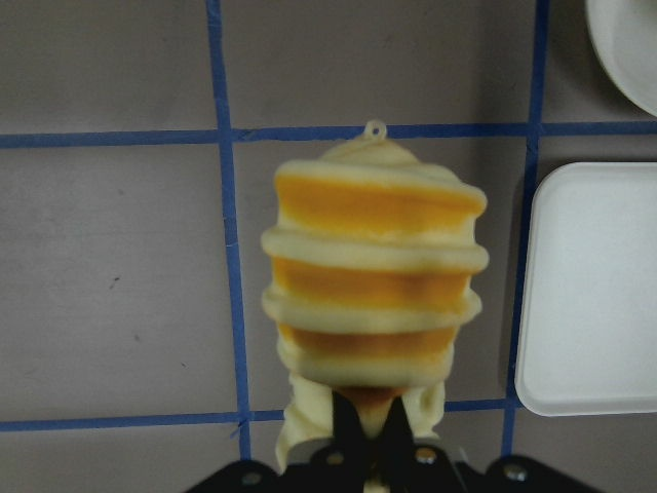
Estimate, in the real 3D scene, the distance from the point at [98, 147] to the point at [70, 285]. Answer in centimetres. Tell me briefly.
The distance separating the point at [98, 147] and the point at [70, 285] is roughly 11 centimetres.
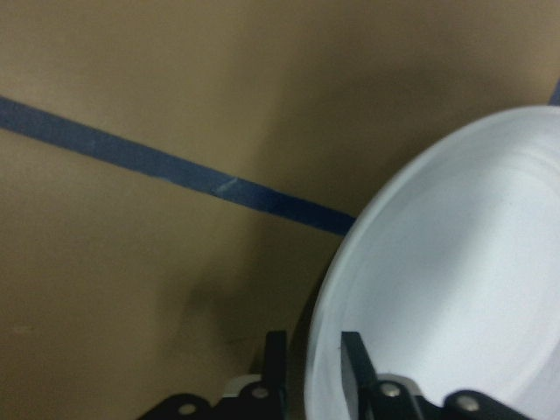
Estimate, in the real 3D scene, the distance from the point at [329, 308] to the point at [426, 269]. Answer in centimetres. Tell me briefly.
The distance separating the point at [329, 308] and the point at [426, 269] is roughly 6 centimetres.
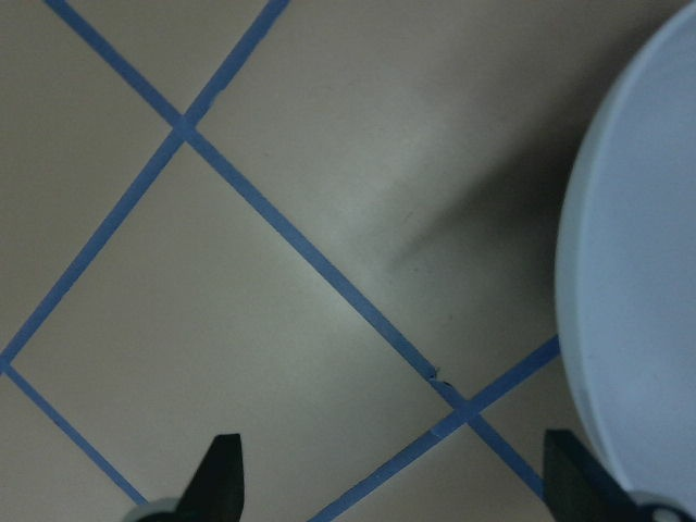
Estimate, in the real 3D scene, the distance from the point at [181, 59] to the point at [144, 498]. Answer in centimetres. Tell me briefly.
The distance separating the point at [181, 59] and the point at [144, 498] is roughly 30 centimetres.
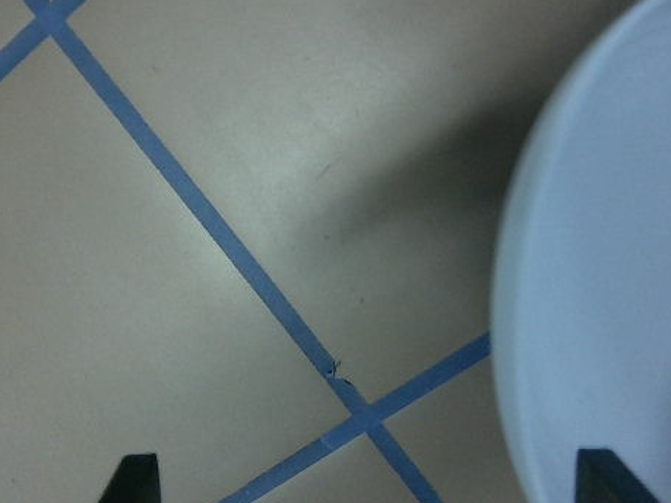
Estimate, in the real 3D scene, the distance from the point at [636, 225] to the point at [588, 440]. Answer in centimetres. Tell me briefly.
The distance separating the point at [636, 225] and the point at [588, 440] is roughly 8 centimetres.
